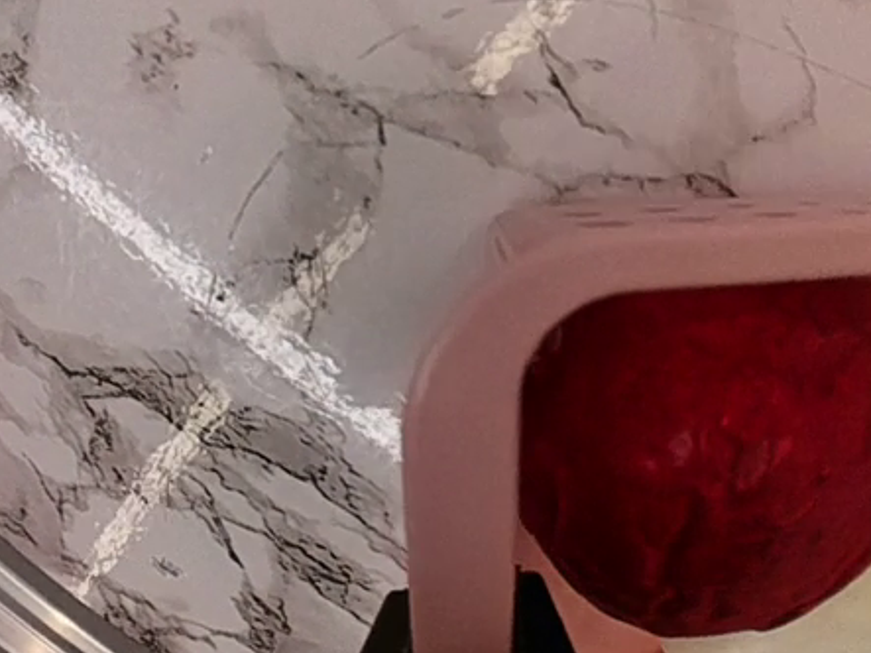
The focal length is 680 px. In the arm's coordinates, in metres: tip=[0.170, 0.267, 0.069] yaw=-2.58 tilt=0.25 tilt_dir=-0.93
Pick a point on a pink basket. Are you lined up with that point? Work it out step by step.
Pink basket: at (571, 254)
Going straight down, the gripper lands at: (447, 613)
Offset right in the image ~ 0.011 m
Offset up in the image ~ 0.058 m
Image right, in the arm's axes = (cos(yaw), sin(yaw)) = (cos(-2.58), sin(-2.58)) = (-0.846, -0.533)
Image up, in the arm's axes = (-sin(yaw), cos(yaw)) = (0.533, -0.846)
Move = offset right * image right + offset up * image up = 0.011 * (-0.846, -0.533) + 0.058 * (0.533, -0.846) = (0.022, -0.055) m
Goal = tip + move = (0.170, 0.267) + (0.022, -0.055) = (0.192, 0.212) m
Length of the move = sqrt(0.022**2 + (-0.055)**2) = 0.059 m
Lined up (within 0.02 m)? 0.059 >= 0.02, so no
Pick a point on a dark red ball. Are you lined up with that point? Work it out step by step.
Dark red ball: at (728, 441)
Going straight down, the gripper lands at: (447, 613)
Offset right in the image ~ 0.034 m
Offset up in the image ~ 0.033 m
Image right, in the arm's axes = (cos(yaw), sin(yaw)) = (cos(-2.58), sin(-2.58)) = (-0.846, -0.533)
Image up, in the arm's axes = (-sin(yaw), cos(yaw)) = (0.533, -0.846)
Move = offset right * image right + offset up * image up = 0.034 * (-0.846, -0.533) + 0.033 * (0.533, -0.846) = (-0.011, -0.046) m
Goal = tip + move = (0.170, 0.267) + (-0.011, -0.046) = (0.159, 0.221) m
Length of the move = sqrt((-0.011)**2 + (-0.046)**2) = 0.047 m
Lined up (within 0.02 m)? 0.047 >= 0.02, so no
